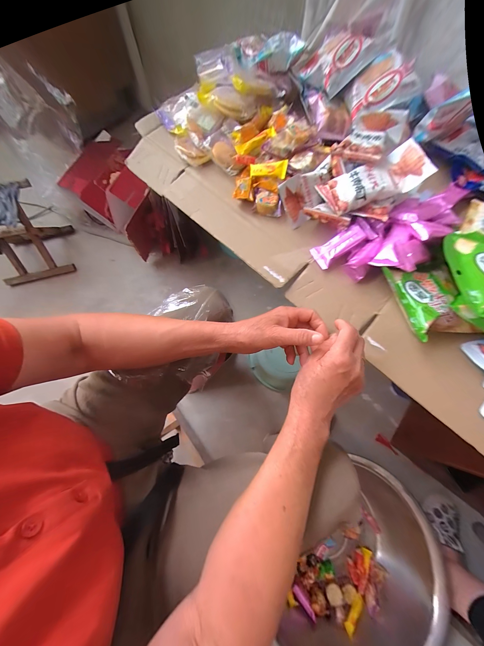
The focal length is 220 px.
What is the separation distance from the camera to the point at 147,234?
769mm

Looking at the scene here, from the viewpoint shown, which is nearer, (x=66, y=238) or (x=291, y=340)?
(x=291, y=340)

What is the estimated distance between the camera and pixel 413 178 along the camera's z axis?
1.054 ft

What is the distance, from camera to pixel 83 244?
93.3 centimetres

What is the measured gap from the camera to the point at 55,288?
3.092 ft

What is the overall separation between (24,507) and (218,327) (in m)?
0.241

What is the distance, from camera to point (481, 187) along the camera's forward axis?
41.3 centimetres

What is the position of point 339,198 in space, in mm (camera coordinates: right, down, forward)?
(157, -202, 352)

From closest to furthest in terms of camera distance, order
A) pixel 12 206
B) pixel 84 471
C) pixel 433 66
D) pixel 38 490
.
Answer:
pixel 38 490, pixel 84 471, pixel 433 66, pixel 12 206

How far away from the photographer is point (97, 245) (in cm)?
93.3

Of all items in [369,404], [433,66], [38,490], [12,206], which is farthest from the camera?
[12,206]

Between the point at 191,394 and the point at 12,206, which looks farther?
the point at 12,206

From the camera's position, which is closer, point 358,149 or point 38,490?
point 38,490

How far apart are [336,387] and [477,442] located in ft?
0.761

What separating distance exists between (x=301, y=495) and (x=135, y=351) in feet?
0.884

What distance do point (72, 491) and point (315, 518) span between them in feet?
0.860

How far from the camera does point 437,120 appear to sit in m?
0.385

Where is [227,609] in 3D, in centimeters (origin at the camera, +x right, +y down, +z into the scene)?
(-1.3, 25.7, 19.5)

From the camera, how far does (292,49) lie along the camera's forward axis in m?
0.440

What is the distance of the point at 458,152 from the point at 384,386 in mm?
661

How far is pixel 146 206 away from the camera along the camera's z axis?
2.178 ft

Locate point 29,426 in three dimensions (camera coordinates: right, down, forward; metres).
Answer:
(-0.213, 0.104, 0.218)

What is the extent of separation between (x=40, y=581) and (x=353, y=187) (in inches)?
21.21
